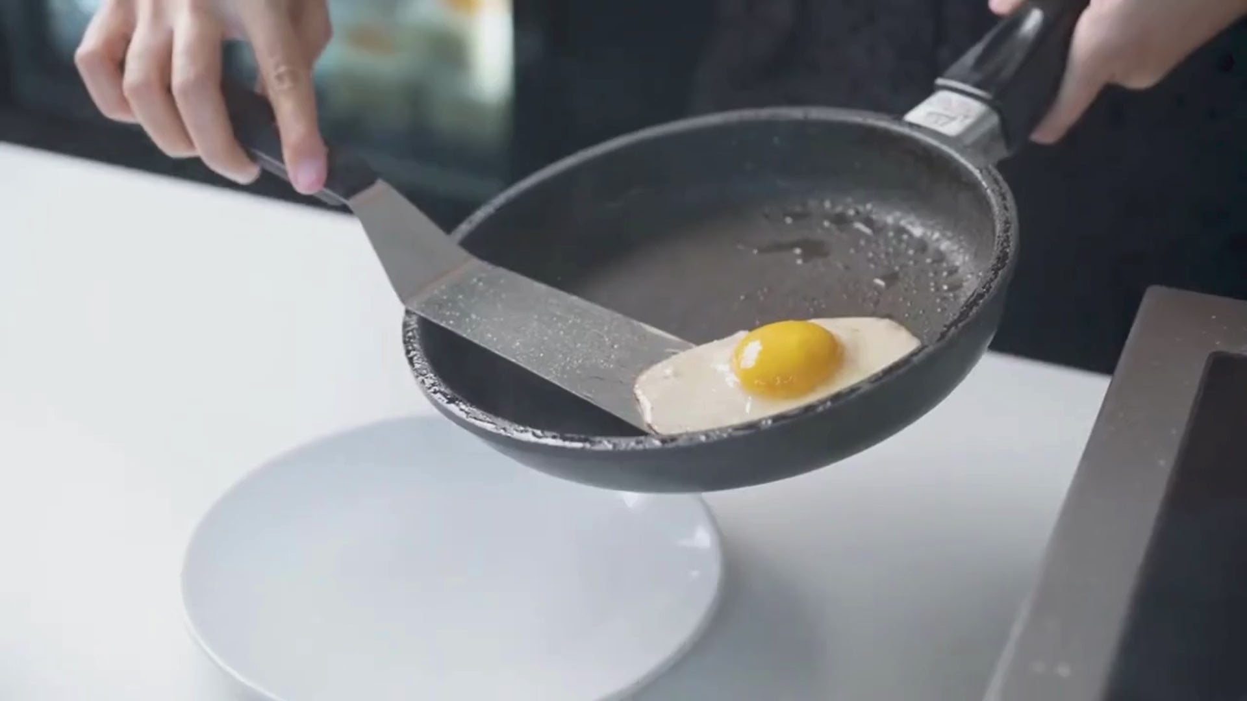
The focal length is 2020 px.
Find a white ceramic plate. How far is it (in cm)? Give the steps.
Location: (444, 575)
Opposite edges: (186, 568), (717, 587)
Apparent span = sqrt((717 - 186)^2 + (587 - 568)^2) = 531 px
Actual span ≈ 22.9 cm
Depth = focal length * actual span / apparent span = 2020 * 22.9 / 531 = 87.1 cm
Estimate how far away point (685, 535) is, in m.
0.868
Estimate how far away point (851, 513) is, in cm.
91.5
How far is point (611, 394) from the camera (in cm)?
84.9
